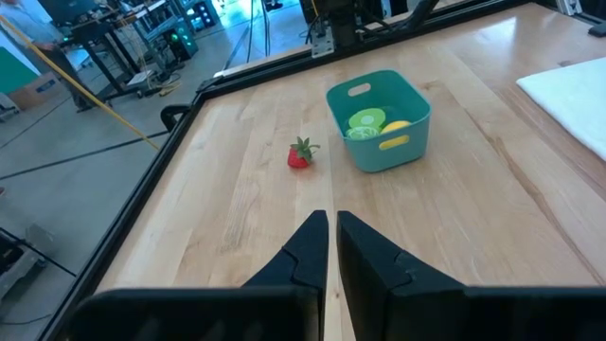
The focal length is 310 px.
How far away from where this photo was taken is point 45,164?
10.193 feet

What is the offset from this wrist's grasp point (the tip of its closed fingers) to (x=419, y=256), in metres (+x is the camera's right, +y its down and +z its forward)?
(0.091, 0.053, 0.159)

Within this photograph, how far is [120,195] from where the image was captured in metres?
2.159

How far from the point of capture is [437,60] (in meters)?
0.526

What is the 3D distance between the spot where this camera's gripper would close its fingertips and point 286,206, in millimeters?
267

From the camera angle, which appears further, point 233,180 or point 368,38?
point 368,38

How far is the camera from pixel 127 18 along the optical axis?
3446mm

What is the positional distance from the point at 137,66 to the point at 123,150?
1592 mm

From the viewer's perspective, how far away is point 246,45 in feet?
12.646

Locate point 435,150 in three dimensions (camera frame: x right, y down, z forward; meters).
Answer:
(0.154, -0.028, 0.364)

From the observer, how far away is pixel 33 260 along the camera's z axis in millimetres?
1778

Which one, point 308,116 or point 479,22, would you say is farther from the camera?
point 479,22

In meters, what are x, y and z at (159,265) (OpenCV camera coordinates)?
(-0.176, 0.111, 0.368)

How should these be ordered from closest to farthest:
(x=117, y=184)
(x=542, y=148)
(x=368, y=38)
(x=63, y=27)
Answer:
(x=542, y=148), (x=368, y=38), (x=117, y=184), (x=63, y=27)

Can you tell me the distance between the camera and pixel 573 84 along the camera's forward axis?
0.361 metres

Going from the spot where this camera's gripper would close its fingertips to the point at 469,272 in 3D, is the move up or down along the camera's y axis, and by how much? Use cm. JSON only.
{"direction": "down", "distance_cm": 6.0}

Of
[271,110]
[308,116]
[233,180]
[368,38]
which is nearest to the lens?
[233,180]

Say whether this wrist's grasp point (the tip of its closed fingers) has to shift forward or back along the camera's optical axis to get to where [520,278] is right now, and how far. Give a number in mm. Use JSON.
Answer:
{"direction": "forward", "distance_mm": 117}

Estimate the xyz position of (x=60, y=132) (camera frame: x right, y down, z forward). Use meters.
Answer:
(-3.094, -0.526, 3.829)

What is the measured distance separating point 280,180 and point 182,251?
152 mm

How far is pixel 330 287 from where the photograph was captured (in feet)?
0.905

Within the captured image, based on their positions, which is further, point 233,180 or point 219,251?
point 233,180

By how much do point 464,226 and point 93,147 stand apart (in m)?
3.603

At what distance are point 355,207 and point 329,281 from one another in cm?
9.0

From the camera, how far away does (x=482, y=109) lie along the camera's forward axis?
39.2 cm

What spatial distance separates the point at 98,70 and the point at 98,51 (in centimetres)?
24.3

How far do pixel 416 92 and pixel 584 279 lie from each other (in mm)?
245
